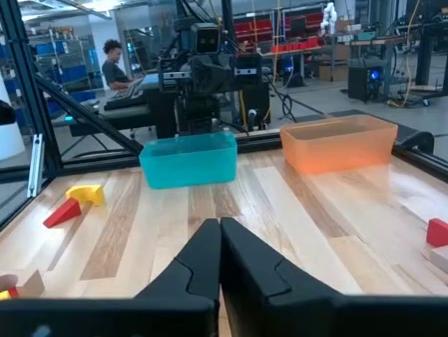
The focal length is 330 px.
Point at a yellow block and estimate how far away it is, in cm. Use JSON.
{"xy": [85, 193], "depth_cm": 59.7}
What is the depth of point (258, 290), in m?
0.063
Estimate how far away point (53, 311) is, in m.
0.036
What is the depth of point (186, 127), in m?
0.736
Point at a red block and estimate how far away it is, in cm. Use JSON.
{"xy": [69, 210], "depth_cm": 55.8}
